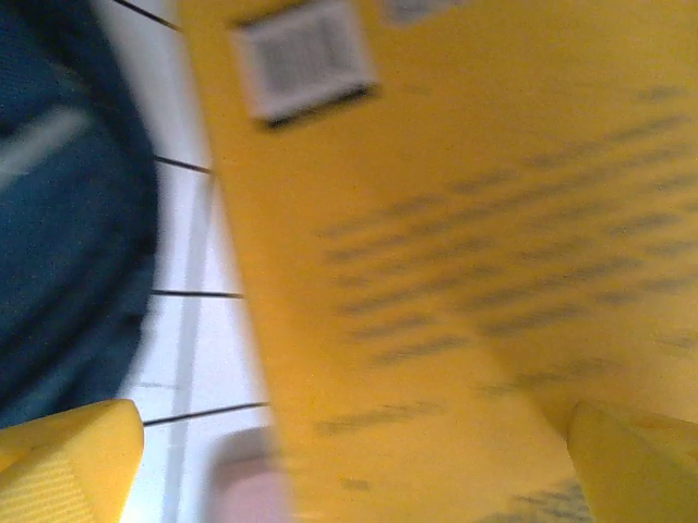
gripper tip distance to the yellow cover located at (466, 240)	0.048 metres.
required lateral move for the navy fabric located at (79, 218)	Left.
the navy fabric located at (79, 218) approach depth from the jaw tips	0.143 metres.
